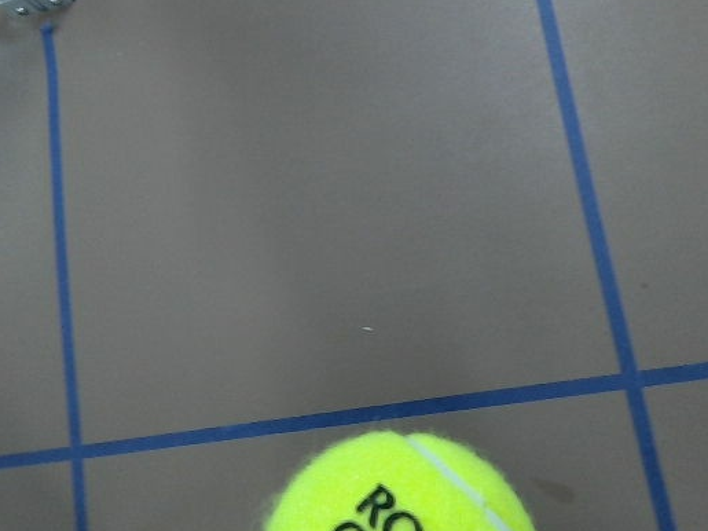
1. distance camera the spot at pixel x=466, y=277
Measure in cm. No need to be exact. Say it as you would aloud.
forty-three centimetres
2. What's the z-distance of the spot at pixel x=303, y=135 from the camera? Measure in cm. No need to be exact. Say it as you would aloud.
forty-seven centimetres
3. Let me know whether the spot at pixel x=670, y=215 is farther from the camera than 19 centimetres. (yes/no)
yes
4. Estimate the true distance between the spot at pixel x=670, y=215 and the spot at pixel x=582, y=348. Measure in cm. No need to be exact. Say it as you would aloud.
ten centimetres
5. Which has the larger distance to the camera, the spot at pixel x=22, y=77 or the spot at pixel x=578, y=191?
the spot at pixel x=22, y=77
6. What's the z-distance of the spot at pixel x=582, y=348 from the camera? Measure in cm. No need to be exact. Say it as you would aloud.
forty-one centimetres
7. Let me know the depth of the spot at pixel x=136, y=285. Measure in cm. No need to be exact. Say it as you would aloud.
forty-nine centimetres
